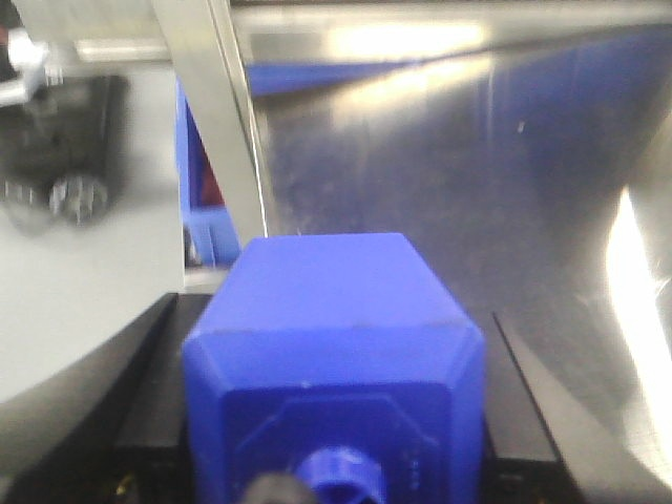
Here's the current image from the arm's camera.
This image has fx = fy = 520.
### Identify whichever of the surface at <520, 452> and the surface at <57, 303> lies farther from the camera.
the surface at <57, 303>

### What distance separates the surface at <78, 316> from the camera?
1314 millimetres

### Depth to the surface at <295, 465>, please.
71 millimetres

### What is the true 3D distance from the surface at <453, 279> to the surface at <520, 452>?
341 millimetres

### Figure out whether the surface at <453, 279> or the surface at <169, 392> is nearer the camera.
the surface at <169, 392>

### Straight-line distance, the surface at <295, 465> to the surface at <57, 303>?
1450 millimetres

